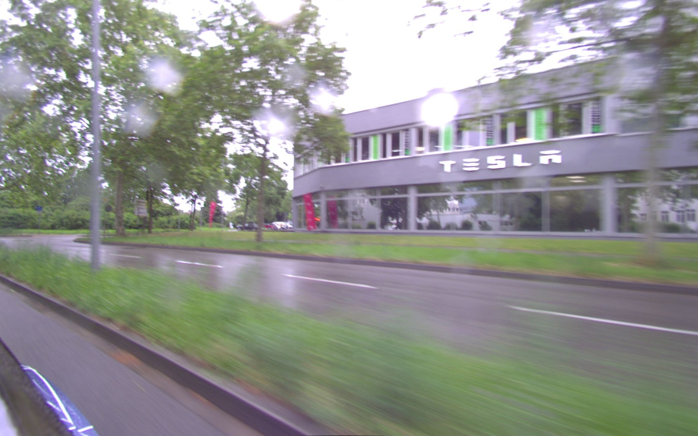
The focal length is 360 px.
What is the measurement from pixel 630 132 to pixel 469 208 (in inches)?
316

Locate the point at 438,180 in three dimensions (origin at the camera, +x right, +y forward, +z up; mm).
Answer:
(5670, 21718, 2104)

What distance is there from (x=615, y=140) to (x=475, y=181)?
6.49 m

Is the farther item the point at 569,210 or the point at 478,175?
the point at 478,175

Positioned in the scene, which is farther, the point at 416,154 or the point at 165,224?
the point at 165,224

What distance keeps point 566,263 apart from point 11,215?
77.4 meters

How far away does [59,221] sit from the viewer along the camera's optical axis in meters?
56.3

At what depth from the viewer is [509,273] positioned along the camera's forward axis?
30.2 feet

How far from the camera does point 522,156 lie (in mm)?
19025

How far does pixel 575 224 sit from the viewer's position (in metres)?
17.8

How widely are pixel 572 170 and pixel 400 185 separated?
931 cm

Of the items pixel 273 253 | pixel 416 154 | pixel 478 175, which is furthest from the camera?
pixel 416 154

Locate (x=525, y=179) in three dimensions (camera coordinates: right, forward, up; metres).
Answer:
(9.63, 19.21, 1.94)

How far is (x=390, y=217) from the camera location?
5787cm

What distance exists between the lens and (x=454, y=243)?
1853 cm

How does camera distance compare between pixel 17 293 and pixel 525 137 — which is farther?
pixel 525 137

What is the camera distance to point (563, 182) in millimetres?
18185

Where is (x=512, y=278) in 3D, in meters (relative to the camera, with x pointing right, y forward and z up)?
(4.16, 8.94, -1.47)

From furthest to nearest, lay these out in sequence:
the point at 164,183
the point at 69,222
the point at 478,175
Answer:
the point at 69,222 → the point at 164,183 → the point at 478,175

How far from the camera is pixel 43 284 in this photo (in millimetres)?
7314

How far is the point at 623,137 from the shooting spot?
54.4 ft

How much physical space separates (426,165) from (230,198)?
32.0 m

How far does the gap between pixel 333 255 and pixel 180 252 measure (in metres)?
10.2
